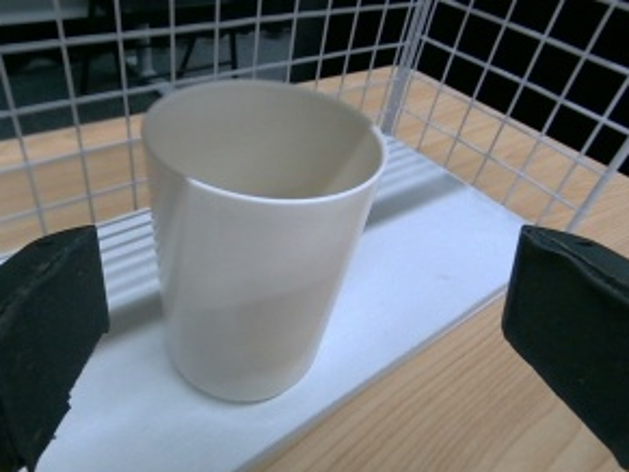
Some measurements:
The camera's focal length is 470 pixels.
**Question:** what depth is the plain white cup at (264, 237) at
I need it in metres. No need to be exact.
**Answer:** Roughly 0.12 metres.

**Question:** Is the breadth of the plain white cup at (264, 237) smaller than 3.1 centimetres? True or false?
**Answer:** False

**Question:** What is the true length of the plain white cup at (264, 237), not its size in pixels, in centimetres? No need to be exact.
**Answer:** Somewhere around 11 centimetres.

